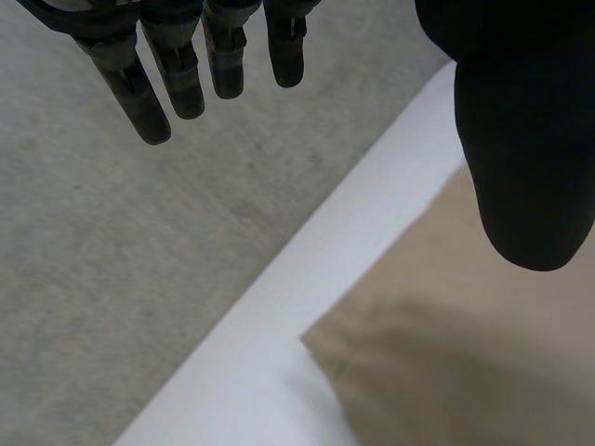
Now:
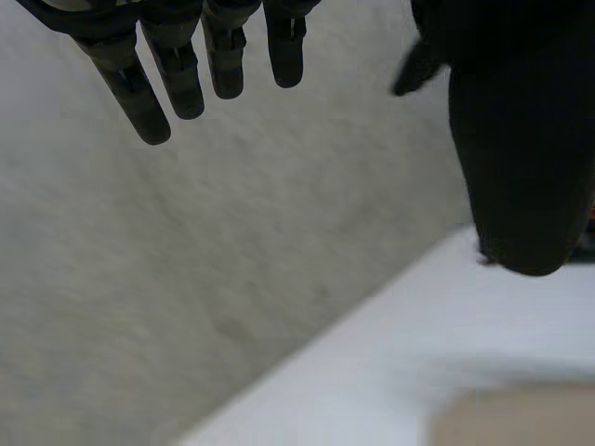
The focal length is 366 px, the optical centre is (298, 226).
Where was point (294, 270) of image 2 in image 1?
[287, 144]
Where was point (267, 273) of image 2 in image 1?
[262, 152]
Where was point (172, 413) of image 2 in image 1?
[214, 289]
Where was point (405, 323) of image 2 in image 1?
[401, 163]
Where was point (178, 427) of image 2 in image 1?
[222, 299]
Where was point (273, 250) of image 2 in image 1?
[263, 129]
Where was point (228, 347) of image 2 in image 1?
[245, 225]
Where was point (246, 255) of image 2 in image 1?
[238, 140]
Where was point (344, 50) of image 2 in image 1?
out of view
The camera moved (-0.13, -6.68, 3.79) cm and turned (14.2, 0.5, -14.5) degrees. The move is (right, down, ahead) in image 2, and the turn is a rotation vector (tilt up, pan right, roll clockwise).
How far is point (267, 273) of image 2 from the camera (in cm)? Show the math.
Same point in image 1: (262, 152)
Lens distortion: small
Corrected for the turn = (262, 152) rotated by (-14.2, -0.5, 14.5) degrees = (268, 236)
Disparity in y = 236 − 273 = -37 px
Pixels from centre = 236 − 226 = 10 px
Depth = (focal length × move down − pixels from centre × move ahead) ÷ disparity = (366 × (-6.68) − 10 × 3.79) ÷ (-37) = (-2444.88 − 37.9) ÷ (-37) = -2482.78 ÷ (-37) = 67.1 cm
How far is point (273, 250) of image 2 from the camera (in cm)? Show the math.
Same point in image 1: (263, 129)
Lens distortion: small
Corrected for the turn = (263, 129) rotated by (-14.2, -0.5, 14.5) degrees = (274, 215)
Disparity in y = 215 − 250 = -35 px
Pixels from centre = 215 − 226 = -11 px
Depth = (focal length × move down − pixels from centre × move ahead) ÷ disparity = (366 × (-6.68) − (-11) × 3.79) ÷ (-35) = (-2444.88 − (-41.69)) ÷ (-35) = -2403.19 ÷ (-35) = 68.7 cm
